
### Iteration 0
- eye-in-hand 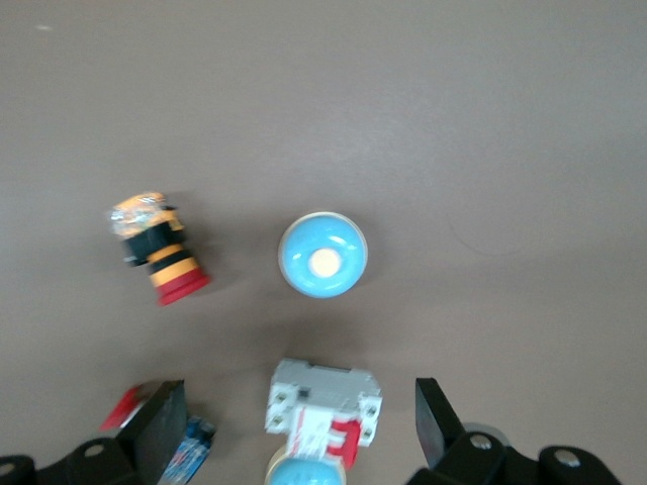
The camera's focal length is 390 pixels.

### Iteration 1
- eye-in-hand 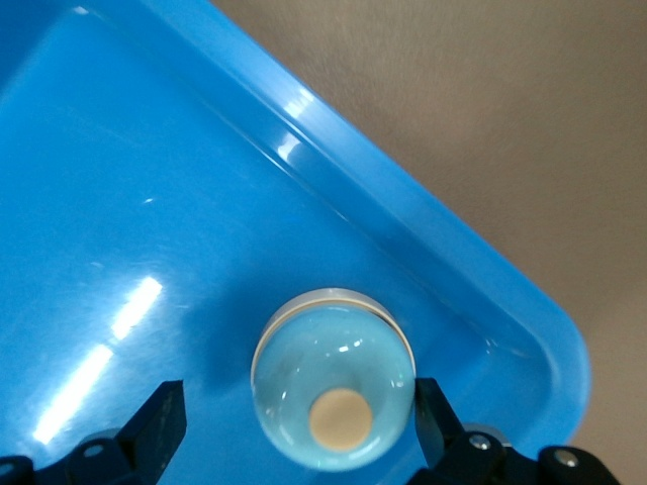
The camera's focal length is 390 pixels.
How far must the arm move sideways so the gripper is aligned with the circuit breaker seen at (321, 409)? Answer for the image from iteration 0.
Right 0.009 m.
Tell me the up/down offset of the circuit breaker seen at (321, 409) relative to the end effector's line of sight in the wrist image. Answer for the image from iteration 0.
Down 0.055 m.
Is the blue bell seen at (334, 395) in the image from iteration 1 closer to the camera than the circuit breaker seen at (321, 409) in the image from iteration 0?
Yes.
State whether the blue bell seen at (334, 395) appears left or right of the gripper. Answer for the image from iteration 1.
Right.
